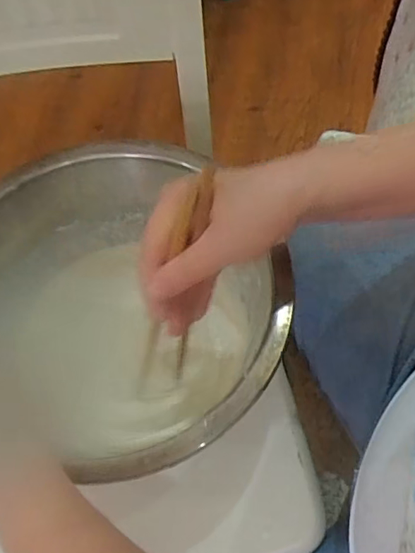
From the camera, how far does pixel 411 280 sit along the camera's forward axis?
15.90 inches

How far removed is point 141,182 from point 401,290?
9.41 inches

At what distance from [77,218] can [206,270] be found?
20.5 cm

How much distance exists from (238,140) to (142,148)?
2.241 feet

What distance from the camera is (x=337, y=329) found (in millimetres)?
428

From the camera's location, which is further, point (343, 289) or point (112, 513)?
point (343, 289)

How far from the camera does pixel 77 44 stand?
0.458m

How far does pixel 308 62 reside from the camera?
1140mm

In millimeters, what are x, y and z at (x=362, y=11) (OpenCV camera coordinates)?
(337, -564, 1161)

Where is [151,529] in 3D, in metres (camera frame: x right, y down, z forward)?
(-0.045, 0.199, 0.371)

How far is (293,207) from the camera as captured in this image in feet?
1.009

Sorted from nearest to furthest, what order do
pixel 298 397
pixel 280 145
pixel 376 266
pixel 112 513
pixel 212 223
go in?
1. pixel 212 223
2. pixel 112 513
3. pixel 376 266
4. pixel 298 397
5. pixel 280 145

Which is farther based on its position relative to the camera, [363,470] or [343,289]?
[343,289]

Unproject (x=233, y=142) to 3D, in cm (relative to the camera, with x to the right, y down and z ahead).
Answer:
(5.4, -27.2, 108.0)

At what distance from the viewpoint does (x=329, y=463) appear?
46.9 centimetres

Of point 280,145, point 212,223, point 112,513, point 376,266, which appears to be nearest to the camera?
point 212,223

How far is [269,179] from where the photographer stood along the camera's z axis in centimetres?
30.4

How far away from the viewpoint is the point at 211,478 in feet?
1.283

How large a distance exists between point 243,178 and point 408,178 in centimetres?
9.9

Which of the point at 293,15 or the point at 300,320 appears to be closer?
the point at 300,320

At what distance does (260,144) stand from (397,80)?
52.5 centimetres

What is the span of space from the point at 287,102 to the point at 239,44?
179mm

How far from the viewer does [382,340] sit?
0.400 m
